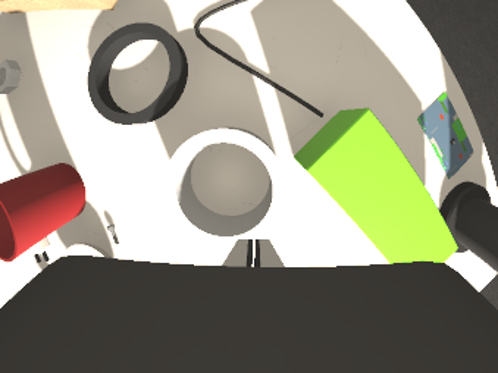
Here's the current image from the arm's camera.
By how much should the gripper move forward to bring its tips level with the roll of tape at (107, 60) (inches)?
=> 5.0 in along the approach axis.
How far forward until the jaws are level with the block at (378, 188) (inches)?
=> 2.7 in ahead.
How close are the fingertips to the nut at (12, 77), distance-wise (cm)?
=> Approximately 35.0 cm.
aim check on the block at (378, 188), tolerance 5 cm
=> nope
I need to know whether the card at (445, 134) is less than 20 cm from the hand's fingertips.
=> nope
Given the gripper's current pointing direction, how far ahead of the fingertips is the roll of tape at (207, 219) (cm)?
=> The roll of tape at (207, 219): 11.4 cm.
